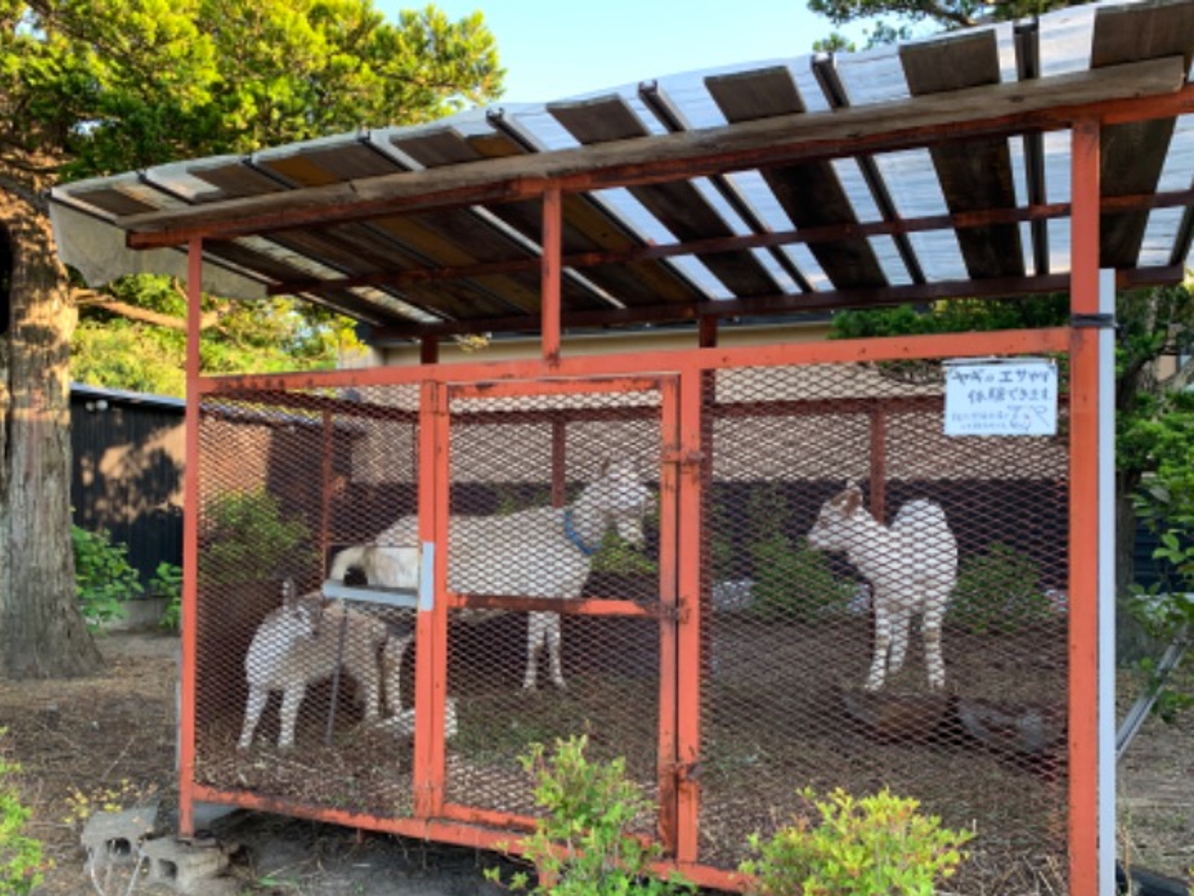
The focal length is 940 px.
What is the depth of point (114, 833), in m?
3.89
